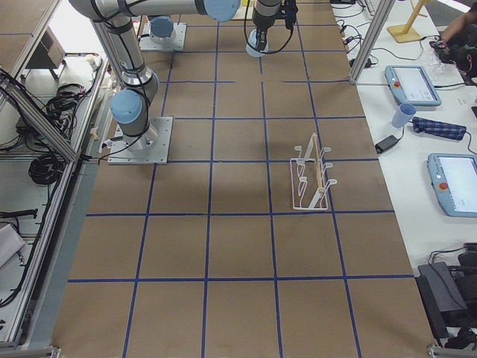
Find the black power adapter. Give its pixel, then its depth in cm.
(391, 141), 130.2 cm
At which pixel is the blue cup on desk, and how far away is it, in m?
(405, 112), 1.308 m
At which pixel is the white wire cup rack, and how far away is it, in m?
(309, 187), 1.117 m
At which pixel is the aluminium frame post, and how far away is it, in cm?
(364, 57), 126.3 cm
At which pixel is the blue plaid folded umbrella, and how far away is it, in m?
(435, 127), 1.310 m
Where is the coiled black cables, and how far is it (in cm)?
(45, 168), 199.4 cm
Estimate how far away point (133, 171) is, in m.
1.158
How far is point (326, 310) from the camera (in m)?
0.895
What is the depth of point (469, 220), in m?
1.119
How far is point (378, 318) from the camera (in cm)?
88.2
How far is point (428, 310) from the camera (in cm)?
88.9
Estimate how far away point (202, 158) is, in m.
1.191
